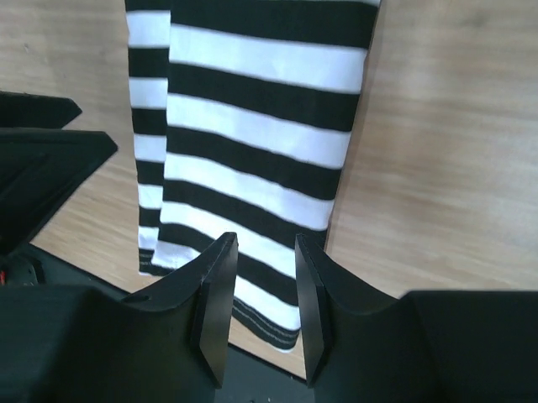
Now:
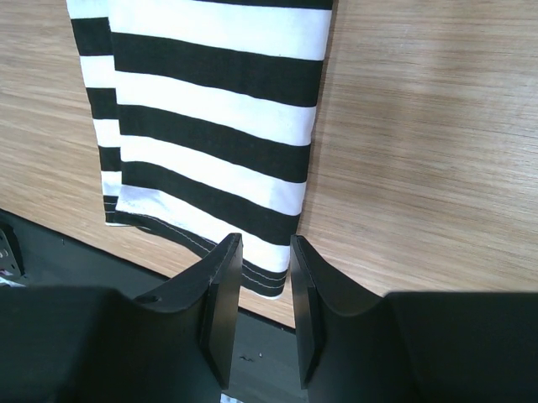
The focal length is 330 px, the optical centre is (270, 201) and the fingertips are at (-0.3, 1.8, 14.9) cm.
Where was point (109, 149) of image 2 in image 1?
[150, 210]
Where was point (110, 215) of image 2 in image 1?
[144, 266]
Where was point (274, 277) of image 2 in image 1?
[289, 333]
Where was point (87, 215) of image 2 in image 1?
[117, 260]
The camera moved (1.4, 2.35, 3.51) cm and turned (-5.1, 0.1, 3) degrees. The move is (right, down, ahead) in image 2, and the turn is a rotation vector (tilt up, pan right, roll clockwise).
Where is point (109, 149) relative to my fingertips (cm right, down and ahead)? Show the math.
In image 1: (150, 210)
Lens distortion: small
Corrected for the turn = (150, 210) rotated by (5.1, -0.1, -3) degrees = (149, 187)
Shift in x = 149 - 109 = 40 px
Pixels from centre = 149 - 270 = -121 px
Depth = (focal length × move right - pixels from centre × move ahead) / shift = (330 × 1.4 - (-121) × 3.51) / 40 = (462 - (-424.71)) / 40 = 886.71 / 40 = 22.2 cm
Right of the camera = (x - centre x) × depth / focal length = (109 - 270) × 22.2 / 330 = -10.8 cm
Down from the camera = (y - centre y) × depth / focal length = (149 - 201) × 22.2 / 330 = -3.5 cm
Offset = (right, down, depth) - fingertips = (-10.8, -3.5, 22.2) - (-0.3, 1.8, 14.9) = (-10.5, -5.3, 7.3) cm
If I closed now, would that point be between the fingertips? no
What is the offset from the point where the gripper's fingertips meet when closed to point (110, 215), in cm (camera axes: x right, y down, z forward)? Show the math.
In image 1: (144, 266)
Lens distortion: small
Corrected for the turn = (144, 266) rotated by (5.1, -0.1, -3) degrees = (148, 242)
Shift in x = 148 - 110 = 38 px
Pixels from centre = 148 - 270 = -122 px
Depth = (focal length × move right - pixels from centre × move ahead) / shift = (330 × 1.4 - (-122) × 3.51) / 38 = (462 - (-428.22)) / 38 = 890.22 / 38 = 23.4 cm
Right of the camera = (x - centre x) × depth / focal length = (110 - 270) × 23.4 / 330 = -11.3 cm
Down from the camera = (y - centre y) × depth / focal length = (215 - 201) × 23.4 / 330 = 1.0 cm
Offset = (right, down, depth) - fingertips = (-11.3, 1.0, 23.4) - (-0.3, 1.8, 14.9) = (-11.0, -0.8, 8.5) cm
If I closed now, would that point be between the fingertips? no
